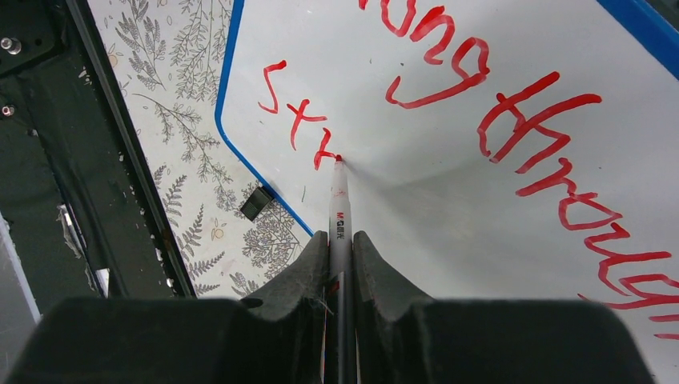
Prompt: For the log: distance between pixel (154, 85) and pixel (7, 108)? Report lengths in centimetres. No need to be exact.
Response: Going straight from pixel (154, 85) to pixel (7, 108) covers 13 centimetres.

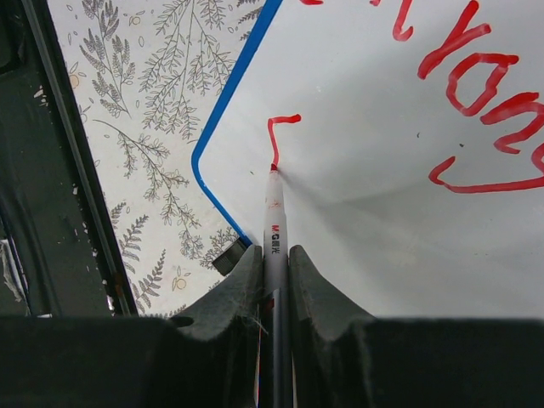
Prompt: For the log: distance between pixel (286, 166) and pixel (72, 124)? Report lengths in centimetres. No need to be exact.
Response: Going straight from pixel (286, 166) to pixel (72, 124) covers 19 centimetres.

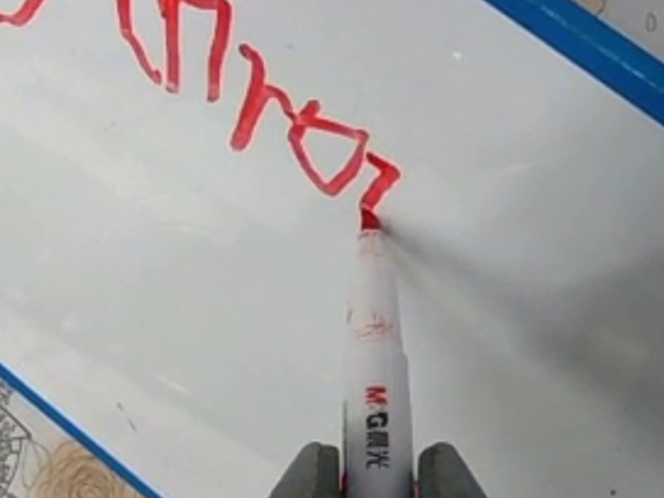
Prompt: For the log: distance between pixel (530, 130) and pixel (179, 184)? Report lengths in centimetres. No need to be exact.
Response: Going straight from pixel (530, 130) to pixel (179, 184) covers 9 centimetres.

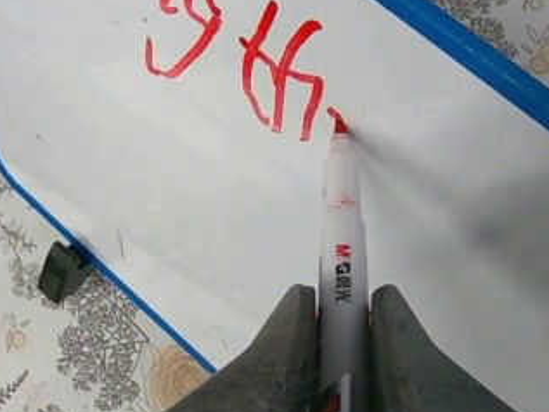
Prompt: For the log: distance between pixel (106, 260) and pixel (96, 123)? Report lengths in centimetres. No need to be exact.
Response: Going straight from pixel (106, 260) to pixel (96, 123) covers 8 centimetres.

